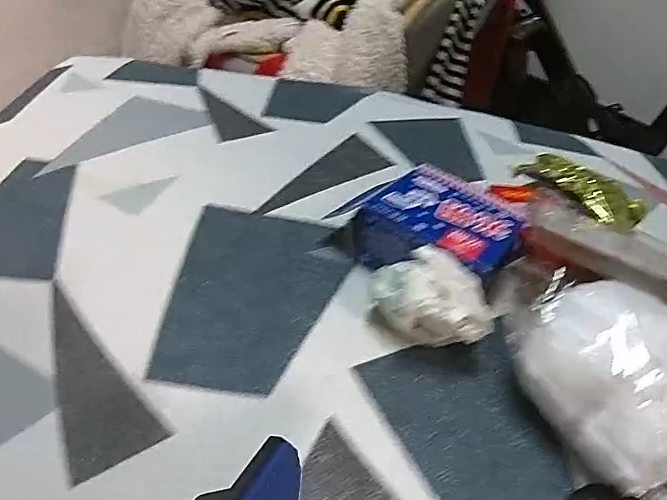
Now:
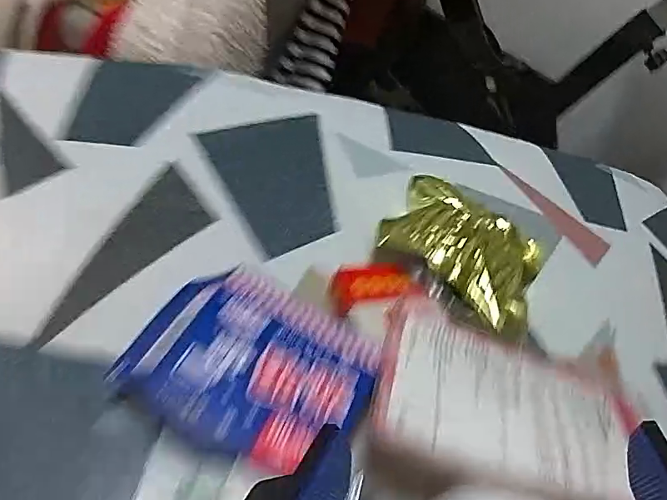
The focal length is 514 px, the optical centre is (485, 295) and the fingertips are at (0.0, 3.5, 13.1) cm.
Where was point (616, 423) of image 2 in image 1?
out of view
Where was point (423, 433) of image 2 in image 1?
[560, 232]
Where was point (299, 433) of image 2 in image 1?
[472, 238]
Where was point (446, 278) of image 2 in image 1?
[570, 191]
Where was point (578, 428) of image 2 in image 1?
out of view
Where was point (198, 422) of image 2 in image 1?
[401, 222]
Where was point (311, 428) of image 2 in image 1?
[481, 237]
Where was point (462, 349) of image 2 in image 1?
[587, 223]
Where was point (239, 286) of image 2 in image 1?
[424, 171]
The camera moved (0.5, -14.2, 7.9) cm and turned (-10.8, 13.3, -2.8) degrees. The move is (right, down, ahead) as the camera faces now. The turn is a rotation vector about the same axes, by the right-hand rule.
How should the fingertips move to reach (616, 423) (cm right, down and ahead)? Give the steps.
Match in image 1: out of view, so can't triangulate
Estimated depth ≈ 26.5 cm
Right of the camera ≈ 7.1 cm
Down from the camera ≈ 6.9 cm
Offset = (right, down, depth) - fingertips = (7.1, 6.9, 26.5) - (0.0, 3.5, 13.1) = (7.1, 3.4, 13.4) cm
Between the fingers? no
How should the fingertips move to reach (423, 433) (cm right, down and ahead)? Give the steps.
Match in image 1: (560, 232)
Lens distortion: small
Without the rotation = (560, 232) rotated by (10.8, -13.3, 2.8) degrees = (446, 132)
Disparity in y = 132 - 433 = -301 px
Pixels from centre = 132 - 295 = -163 px
Depth = (focal length · move down - pixels from centre · move ahead) / disparity = (514 · (-14.2) - (-163) · 7.9) / (-301) = (-7298.8 - (-1287.7)) / (-301) = -6011.1 / (-301) = 20.0 cm
Right of the camera ≈ -2.5 cm
Down from the camera ≈ 5.6 cm
Offset = (right, down, depth) - fingertips = (-2.5, 5.6, 20.0) - (0.0, 3.5, 13.1) = (-2.5, 2.1, 6.9) cm
Between the fingers? no
